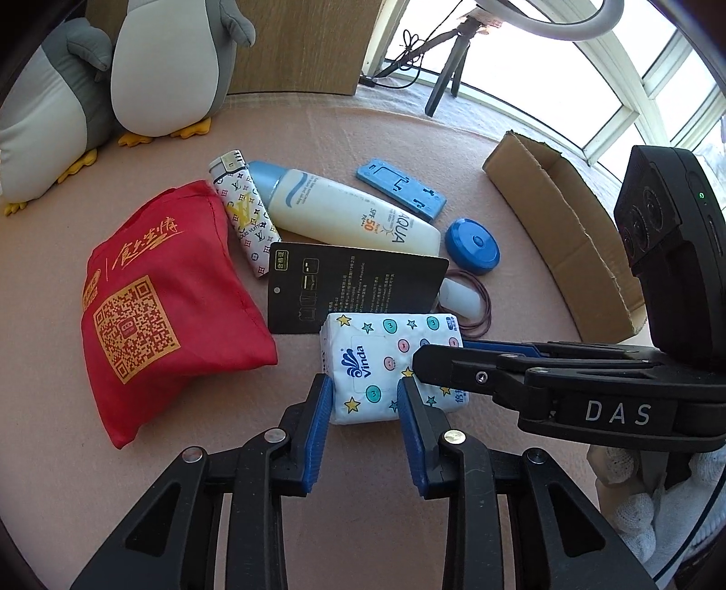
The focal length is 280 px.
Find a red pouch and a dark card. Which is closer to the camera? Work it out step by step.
Red pouch: pixel (170, 314), depth ≈ 9.3 cm
Dark card: pixel (316, 281), depth ≈ 13.8 cm
Compare the depths: 9.3 < 13.8
Answer: red pouch
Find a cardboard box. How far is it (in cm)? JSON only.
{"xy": [576, 236], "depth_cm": 20.4}
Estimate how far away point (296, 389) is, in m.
0.137
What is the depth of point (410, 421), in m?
0.090
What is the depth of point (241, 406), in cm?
12.5
